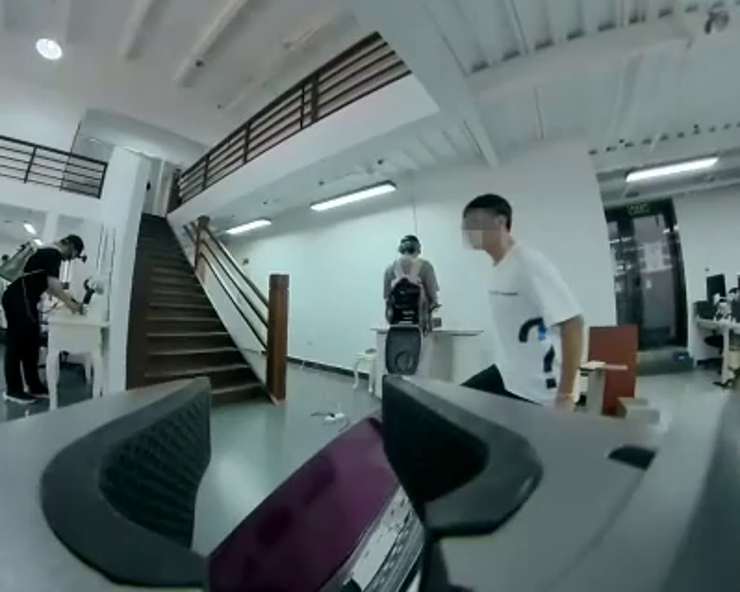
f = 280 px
What's the distance to point (325, 424) from the camera position? Tell me briefly.
=> Point (325, 424) sits 2.29 m from the camera.
Find the distance between point (229, 364) and the camera. Tell me briefly.
=> In camera coordinates, point (229, 364) has a depth of 2.75 m.
Which one is less deep in the scene, point (405, 156) or point (384, 60)? Tell me briefly.
=> Looking at point (405, 156) and point (384, 60), the camera sits closer to point (384, 60).
Taking point (395, 223) as the closer one, how much farther is point (225, 106)? Tell me briefly.
=> The range offset of point (225, 106) beyond point (395, 223) is 2.10 m.
